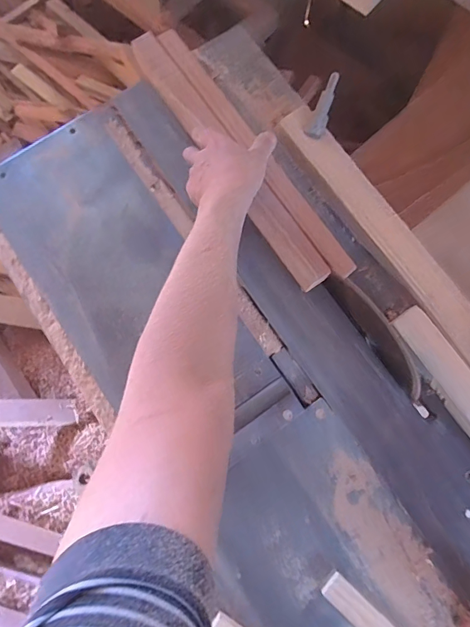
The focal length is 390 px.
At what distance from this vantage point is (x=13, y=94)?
1408 millimetres

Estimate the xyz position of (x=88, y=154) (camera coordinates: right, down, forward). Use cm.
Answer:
(-21.8, -23.7, 58.9)

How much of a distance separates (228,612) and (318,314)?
38.6cm

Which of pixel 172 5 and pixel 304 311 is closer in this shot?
pixel 304 311

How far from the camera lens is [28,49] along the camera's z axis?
123.3 centimetres

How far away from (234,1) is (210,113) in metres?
0.839

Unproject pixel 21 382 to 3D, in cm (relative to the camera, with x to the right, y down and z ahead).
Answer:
(-61.3, 19.9, 113.6)

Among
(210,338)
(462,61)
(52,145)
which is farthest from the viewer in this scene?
(462,61)

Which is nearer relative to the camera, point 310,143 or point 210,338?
point 210,338

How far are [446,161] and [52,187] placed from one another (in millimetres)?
691

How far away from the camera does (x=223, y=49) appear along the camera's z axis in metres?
0.625

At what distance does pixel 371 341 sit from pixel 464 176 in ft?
1.390

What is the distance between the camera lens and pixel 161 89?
1.898 ft

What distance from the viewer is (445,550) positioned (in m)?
0.493

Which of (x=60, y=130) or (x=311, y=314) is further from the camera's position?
(x=60, y=130)

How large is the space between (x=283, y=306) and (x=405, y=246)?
0.584 ft

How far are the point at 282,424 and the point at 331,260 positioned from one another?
0.730 feet

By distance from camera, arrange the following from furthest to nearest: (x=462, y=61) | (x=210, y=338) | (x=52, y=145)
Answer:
1. (x=462, y=61)
2. (x=52, y=145)
3. (x=210, y=338)

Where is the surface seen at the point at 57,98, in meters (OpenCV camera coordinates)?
(-0.565, -0.682, 1.255)

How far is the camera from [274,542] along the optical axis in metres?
0.490

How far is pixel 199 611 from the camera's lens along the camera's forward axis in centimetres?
15.8

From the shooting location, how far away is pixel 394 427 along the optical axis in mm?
517

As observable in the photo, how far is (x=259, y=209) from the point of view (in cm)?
52.9
